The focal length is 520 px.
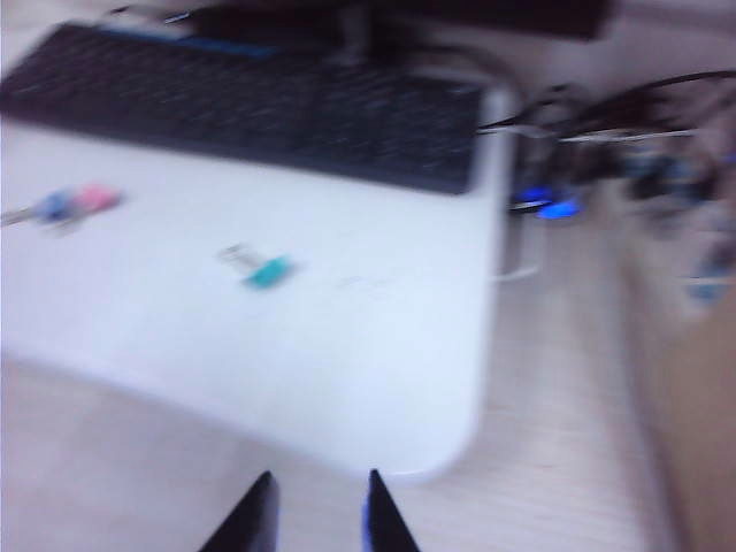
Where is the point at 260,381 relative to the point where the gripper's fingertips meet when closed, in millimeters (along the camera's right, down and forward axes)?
(-58, 25, 210)

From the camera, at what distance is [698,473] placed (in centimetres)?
31.3

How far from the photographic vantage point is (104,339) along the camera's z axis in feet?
1.048

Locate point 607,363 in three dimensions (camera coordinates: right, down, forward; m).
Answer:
(0.176, 0.068, 0.397)

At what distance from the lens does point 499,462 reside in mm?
341

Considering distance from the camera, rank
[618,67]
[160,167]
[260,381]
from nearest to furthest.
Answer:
[260,381] < [160,167] < [618,67]

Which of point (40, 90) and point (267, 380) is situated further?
point (40, 90)

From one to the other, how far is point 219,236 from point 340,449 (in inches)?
7.33

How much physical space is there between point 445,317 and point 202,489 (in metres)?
0.184

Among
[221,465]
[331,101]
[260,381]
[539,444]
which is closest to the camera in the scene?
[260,381]

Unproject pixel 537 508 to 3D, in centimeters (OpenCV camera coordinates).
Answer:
(10.0, 14.4, 32.3)

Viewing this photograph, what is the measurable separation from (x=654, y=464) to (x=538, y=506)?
88 mm

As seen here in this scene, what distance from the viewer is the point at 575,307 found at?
0.434 metres

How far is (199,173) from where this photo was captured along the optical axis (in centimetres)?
43.2

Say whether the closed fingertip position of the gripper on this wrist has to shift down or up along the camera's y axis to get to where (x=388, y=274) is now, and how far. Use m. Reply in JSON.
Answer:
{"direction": "up", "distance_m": 0.037}

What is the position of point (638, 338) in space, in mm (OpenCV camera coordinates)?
(208, 51, 415)

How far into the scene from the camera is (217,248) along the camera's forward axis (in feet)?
1.230

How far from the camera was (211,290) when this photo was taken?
0.349 meters

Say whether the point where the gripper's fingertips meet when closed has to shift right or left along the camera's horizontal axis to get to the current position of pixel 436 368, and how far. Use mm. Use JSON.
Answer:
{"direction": "right", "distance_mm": 46}

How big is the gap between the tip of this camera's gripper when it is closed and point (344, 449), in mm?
194

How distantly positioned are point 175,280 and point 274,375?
10.4 centimetres

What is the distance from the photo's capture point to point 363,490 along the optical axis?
32.5 cm

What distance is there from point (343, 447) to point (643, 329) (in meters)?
0.275

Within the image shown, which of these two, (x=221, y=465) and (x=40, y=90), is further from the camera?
(x=40, y=90)

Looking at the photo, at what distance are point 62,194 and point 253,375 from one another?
0.229 m

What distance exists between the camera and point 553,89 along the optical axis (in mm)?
564

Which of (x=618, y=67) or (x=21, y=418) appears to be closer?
(x=21, y=418)
